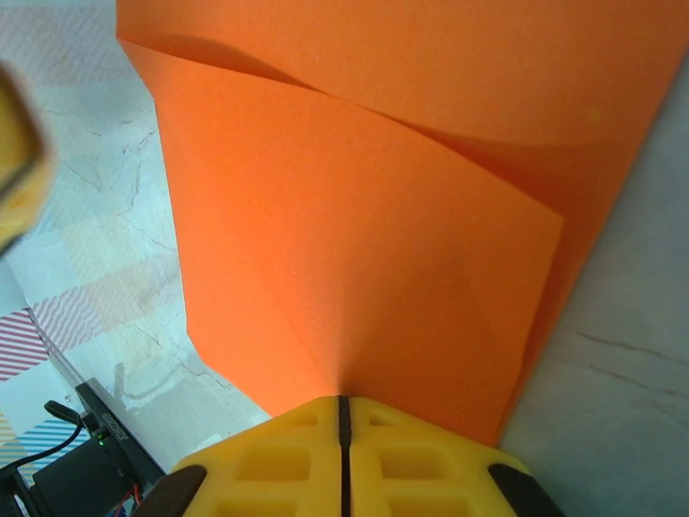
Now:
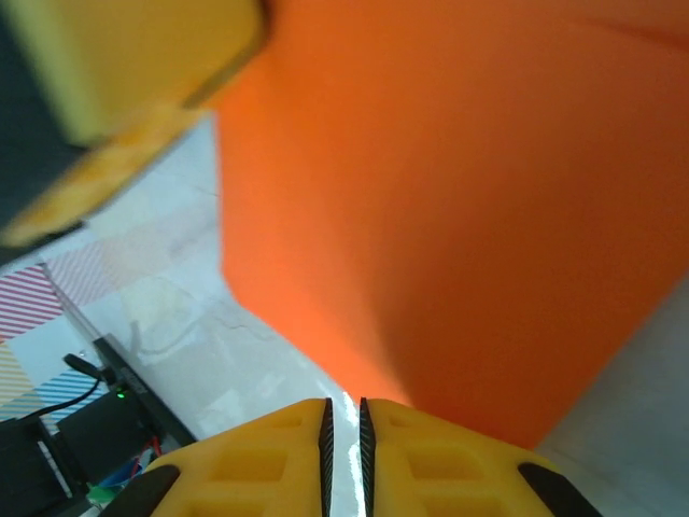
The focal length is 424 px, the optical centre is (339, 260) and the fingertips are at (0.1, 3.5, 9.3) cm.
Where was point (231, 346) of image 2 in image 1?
[199, 392]
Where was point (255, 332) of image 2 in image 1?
[216, 379]
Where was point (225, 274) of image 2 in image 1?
[185, 324]
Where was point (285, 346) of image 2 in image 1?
[240, 395]
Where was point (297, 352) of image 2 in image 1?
[250, 401]
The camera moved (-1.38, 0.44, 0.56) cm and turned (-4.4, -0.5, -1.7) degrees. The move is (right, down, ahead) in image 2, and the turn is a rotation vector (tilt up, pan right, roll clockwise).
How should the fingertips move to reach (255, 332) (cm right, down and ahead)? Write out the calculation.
In image 1: (216, 379)
Lens distortion: small
Corrected for the turn = (216, 379) rotated by (4.4, 0.5, 1.7) degrees = (219, 341)
Shift in x = 219 − 255 = -36 px
Pixels from centre = 219 − 339 = -120 px
Depth = (focal length × move right − pixels from centre × move ahead) / shift = (424 × (-1.38) − (-120) × 0.56) / (-36) = (-585.12 − (-67.2)) / (-36) = -517.92 / (-36) = 14.4 cm
Right of the camera = (x − centre x) × depth / focal length = (255 − 339) × 14.4 / 424 = -2.9 cm
Down from the camera = (y − centre y) × depth / focal length = (332 − 260) × 14.4 / 424 = 2.4 cm
Offset = (right, down, depth) − fingertips = (-2.9, 2.4, 14.4) − (0.1, 3.5, 9.3) = (-3.0, -1.1, 5.1) cm
Is that point where the fingertips would close? no
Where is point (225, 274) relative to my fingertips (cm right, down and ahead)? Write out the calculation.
In image 1: (185, 324)
Lens distortion: small
Corrected for the turn = (185, 324) rotated by (4.4, 0.5, 1.7) degrees = (189, 286)
Shift in x = 189 − 225 = -36 px
Pixels from centre = 189 − 339 = -150 px
Depth = (focal length × move right − pixels from centre × move ahead) / shift = (424 × (-1.38) − (-150) × 0.56) / (-36) = (-585.12 − (-84)) / (-36) = -501.12 / (-36) = 13.9 cm
Right of the camera = (x − centre x) × depth / focal length = (225 − 339) × 13.9 / 424 = -3.7 cm
Down from the camera = (y − centre y) × depth / focal length = (274 − 260) × 13.9 / 424 = 0.5 cm
Offset = (right, down, depth) − fingertips = (-3.7, 0.5, 13.9) − (0.1, 3.5, 9.3) = (-3.8, -3.0, 4.6) cm
Is that point where the fingertips would close? no
